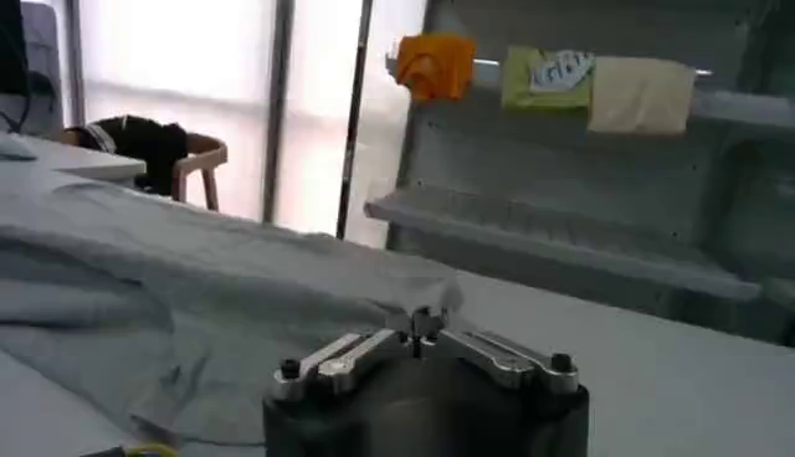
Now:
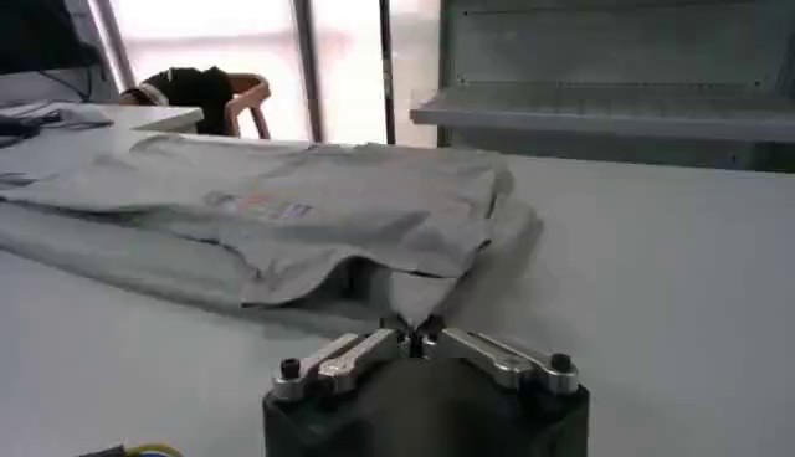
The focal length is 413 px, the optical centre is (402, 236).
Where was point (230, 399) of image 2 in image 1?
out of view
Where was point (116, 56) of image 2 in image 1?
[71, 92]
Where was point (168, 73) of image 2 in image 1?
[123, 120]
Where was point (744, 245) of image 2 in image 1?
[687, 410]
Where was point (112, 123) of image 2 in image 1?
[37, 160]
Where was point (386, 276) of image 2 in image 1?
hidden
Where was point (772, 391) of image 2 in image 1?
out of view
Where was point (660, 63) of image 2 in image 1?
[595, 201]
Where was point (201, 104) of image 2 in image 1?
[148, 158]
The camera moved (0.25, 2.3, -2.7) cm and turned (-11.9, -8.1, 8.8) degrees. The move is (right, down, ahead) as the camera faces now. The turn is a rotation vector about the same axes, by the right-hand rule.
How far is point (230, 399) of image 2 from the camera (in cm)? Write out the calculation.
In image 1: out of view, so can't triangulate
Estimated depth ≈ 19.8 cm
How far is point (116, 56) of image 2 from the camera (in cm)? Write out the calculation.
In image 1: (71, 92)
Lens distortion: small
Without the rotation = (71, 92) rotated by (11.9, 8.1, -8.8) degrees = (113, 58)
Disparity in x = 113 - 116 = -3 px, too small to triangulate
Estimated depth ≈ 217.6 cm
